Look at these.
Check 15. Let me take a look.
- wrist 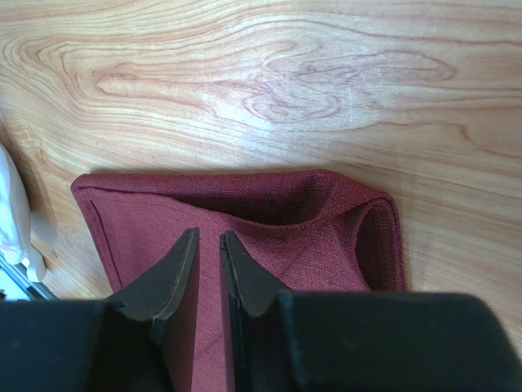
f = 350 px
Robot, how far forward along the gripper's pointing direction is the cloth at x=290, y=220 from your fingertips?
1.6 cm
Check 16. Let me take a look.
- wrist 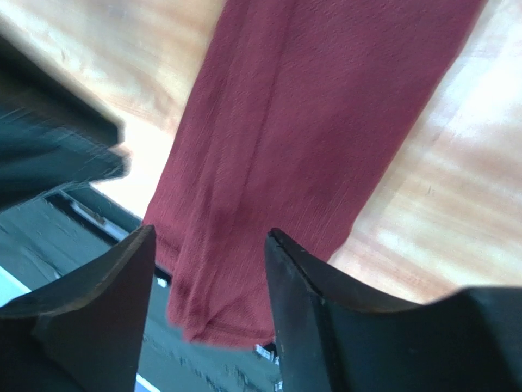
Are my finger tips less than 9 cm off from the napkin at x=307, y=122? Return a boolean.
True
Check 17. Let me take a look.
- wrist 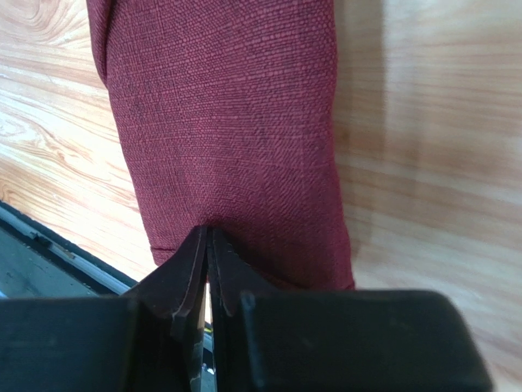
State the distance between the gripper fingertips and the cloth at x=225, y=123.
5.5 cm
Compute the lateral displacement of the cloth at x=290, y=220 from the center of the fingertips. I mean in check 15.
Right by 4.0 cm
